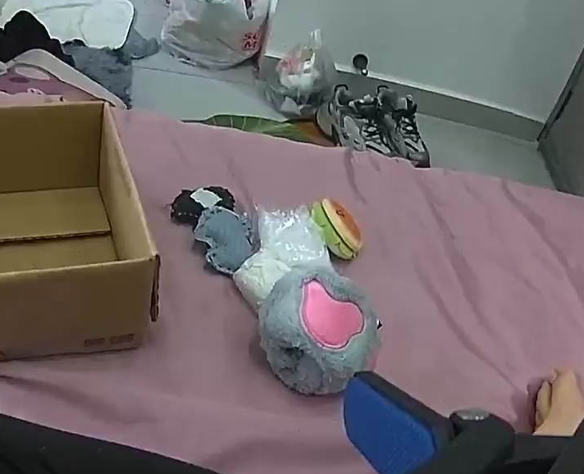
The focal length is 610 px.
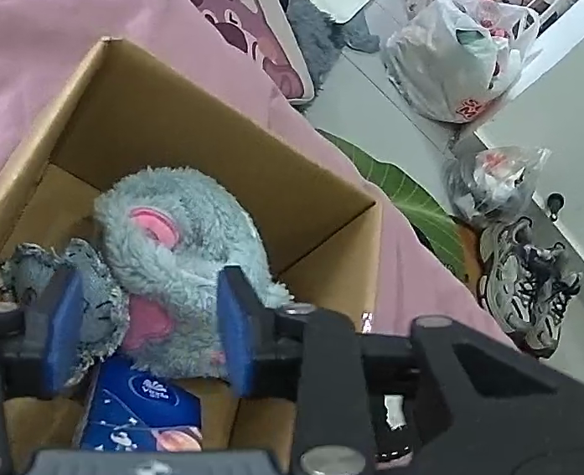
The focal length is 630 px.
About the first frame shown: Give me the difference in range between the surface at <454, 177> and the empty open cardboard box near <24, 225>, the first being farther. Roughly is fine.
Around 216 mm deeper.
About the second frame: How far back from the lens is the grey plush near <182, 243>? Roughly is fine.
Close to 254 mm.
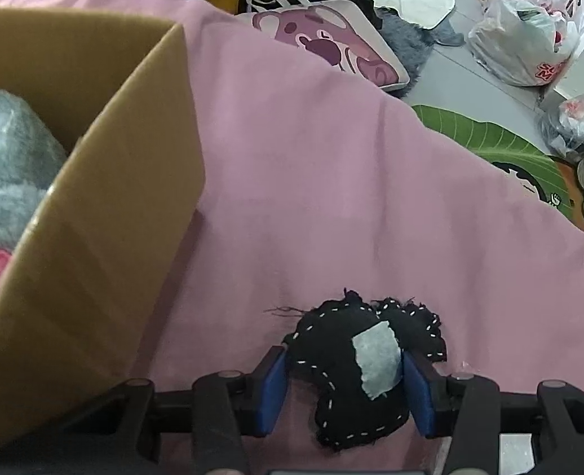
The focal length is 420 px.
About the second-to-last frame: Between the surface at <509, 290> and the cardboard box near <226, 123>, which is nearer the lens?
The cardboard box near <226, 123> is closest.
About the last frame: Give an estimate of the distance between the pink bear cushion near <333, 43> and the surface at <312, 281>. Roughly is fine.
754 mm
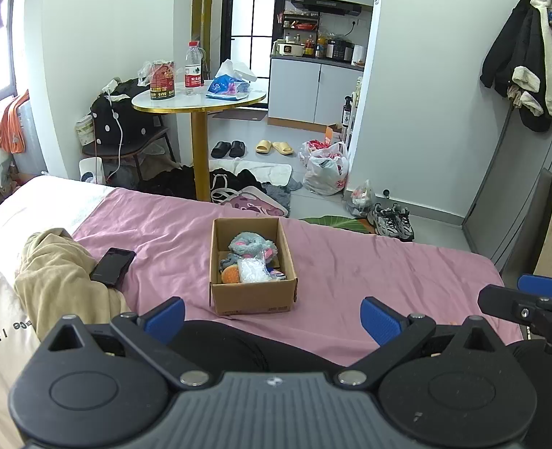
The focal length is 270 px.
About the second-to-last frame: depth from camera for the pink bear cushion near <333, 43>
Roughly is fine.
About 791 mm.
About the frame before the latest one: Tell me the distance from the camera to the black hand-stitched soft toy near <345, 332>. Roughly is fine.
Roughly 136 mm.
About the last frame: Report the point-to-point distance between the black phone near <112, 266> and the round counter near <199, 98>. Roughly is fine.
They're about 655 mm apart.
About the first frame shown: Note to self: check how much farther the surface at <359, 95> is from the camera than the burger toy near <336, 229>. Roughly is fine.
943 mm behind.
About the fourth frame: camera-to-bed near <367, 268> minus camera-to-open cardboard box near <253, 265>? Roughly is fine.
Roughly 114 mm farther from the camera.
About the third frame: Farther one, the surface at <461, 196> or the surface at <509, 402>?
The farther one is the surface at <461, 196>.
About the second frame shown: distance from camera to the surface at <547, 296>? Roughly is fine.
I'd estimate 1197 mm.
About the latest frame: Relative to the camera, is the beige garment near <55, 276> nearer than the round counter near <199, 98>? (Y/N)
Y
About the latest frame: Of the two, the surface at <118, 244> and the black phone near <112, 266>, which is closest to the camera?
Should be the black phone near <112, 266>.
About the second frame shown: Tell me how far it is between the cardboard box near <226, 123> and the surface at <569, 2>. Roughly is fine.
The distance is about 1356 mm.
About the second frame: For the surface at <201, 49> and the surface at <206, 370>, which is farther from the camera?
The surface at <201, 49>, by depth.
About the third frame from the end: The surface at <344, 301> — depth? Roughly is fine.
Depth: 275 mm.
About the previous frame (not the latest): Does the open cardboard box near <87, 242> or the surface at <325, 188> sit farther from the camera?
I'd go with the surface at <325, 188>.
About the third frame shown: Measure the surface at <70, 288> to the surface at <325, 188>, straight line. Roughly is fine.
124 mm or so.
